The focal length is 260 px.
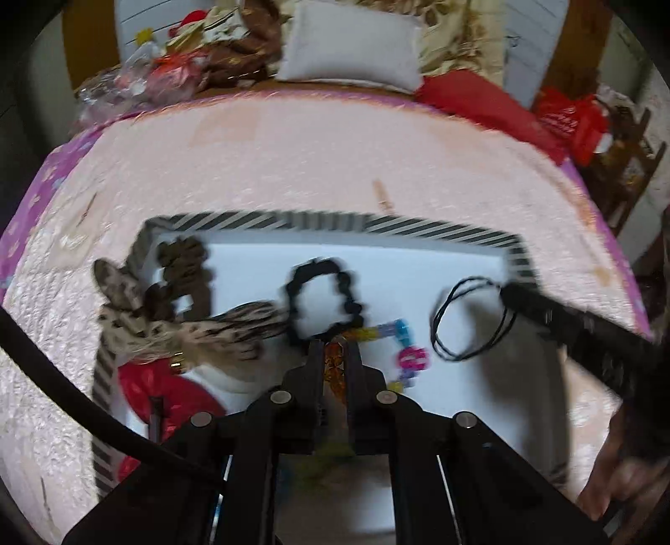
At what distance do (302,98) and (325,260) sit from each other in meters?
0.36

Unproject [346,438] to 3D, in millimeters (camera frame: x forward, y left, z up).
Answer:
(131, -6, -92)

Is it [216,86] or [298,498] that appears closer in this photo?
[298,498]

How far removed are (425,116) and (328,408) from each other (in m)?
0.47

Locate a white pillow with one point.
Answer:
(352, 48)

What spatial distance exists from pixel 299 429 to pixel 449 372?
13.3cm

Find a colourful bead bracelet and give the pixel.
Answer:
[404, 348]

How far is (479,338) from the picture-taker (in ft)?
0.58

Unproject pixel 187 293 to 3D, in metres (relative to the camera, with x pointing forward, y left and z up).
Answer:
(0.157, 0.102, -0.008)

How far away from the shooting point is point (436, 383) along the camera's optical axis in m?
0.16

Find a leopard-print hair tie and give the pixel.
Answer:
[176,327]

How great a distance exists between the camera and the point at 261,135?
0.968 ft

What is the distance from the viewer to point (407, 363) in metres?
0.16

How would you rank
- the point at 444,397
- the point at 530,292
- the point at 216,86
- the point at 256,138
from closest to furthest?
the point at 530,292 → the point at 444,397 → the point at 256,138 → the point at 216,86

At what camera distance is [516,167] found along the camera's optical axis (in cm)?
33.2

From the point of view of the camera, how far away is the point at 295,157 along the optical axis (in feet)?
0.89

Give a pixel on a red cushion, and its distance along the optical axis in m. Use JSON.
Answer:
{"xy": [490, 105], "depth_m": 0.403}

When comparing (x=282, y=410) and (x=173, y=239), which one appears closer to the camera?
(x=282, y=410)

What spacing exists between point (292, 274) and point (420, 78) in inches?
29.13

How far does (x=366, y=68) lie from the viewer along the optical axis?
507 millimetres

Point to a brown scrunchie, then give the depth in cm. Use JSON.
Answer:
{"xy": [184, 273], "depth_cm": 15.8}

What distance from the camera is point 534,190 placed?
31.1 cm

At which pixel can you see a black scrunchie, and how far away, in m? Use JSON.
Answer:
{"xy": [325, 296], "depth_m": 0.182}
